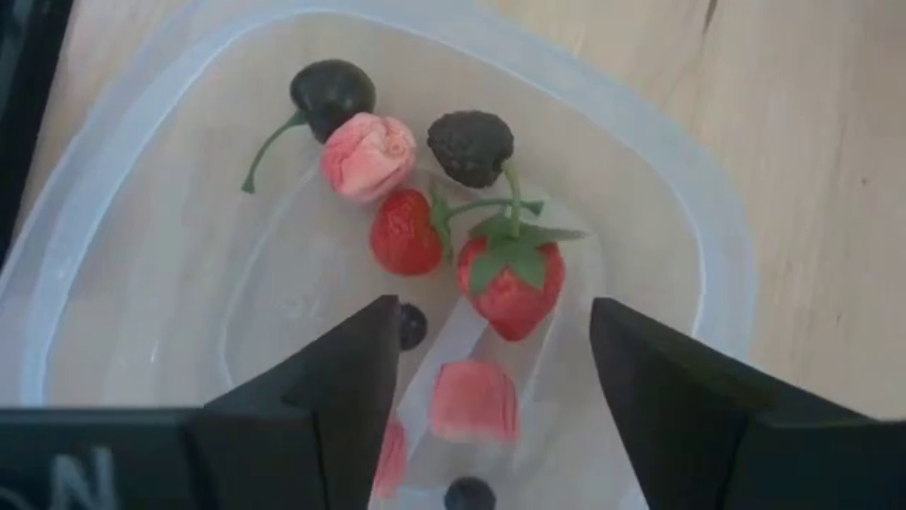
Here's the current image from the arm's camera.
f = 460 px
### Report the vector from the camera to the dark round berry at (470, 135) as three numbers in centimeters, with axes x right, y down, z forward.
(0.6, -3.4, 13.5)

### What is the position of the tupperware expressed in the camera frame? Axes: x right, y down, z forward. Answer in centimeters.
(-9.8, 0.9, 16.3)

